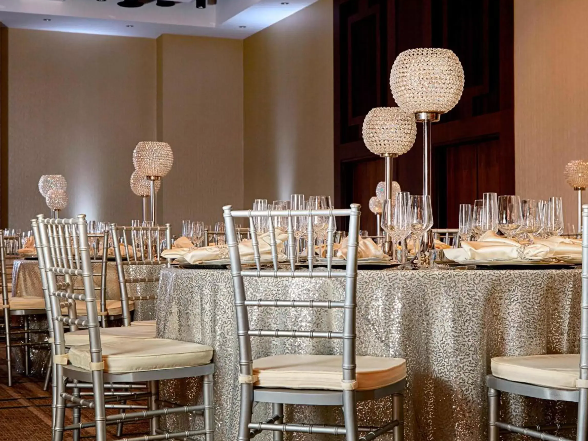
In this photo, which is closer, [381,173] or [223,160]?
[381,173]

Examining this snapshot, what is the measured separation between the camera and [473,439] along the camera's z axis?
2434 millimetres

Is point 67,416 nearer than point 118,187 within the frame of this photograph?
Yes

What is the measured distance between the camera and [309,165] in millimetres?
11395

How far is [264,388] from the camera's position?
2204 mm

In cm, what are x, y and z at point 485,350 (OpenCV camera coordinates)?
(56, 38, 244)

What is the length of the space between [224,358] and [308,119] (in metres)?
8.88

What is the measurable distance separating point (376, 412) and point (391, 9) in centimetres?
763

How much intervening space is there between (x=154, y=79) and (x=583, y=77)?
7.89 meters

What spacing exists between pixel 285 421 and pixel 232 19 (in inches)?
400

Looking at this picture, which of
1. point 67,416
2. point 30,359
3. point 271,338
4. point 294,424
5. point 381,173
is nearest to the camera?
point 294,424

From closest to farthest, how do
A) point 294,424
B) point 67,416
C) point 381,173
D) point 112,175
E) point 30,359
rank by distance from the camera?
point 294,424 → point 67,416 → point 30,359 → point 381,173 → point 112,175

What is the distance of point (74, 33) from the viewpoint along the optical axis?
12.9 meters

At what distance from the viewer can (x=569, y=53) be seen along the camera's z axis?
731cm

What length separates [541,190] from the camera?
760 cm

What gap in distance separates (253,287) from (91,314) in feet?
1.67

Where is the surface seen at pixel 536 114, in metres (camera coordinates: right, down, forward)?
(2.23, -0.97, 7.70)

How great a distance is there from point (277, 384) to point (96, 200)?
11222 millimetres

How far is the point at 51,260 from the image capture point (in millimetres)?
2684

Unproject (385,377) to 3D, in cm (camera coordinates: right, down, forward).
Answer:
(24, 42, 221)

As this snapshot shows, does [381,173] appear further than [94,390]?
Yes

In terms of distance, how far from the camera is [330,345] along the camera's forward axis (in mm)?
2544

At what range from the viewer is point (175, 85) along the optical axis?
13.0m
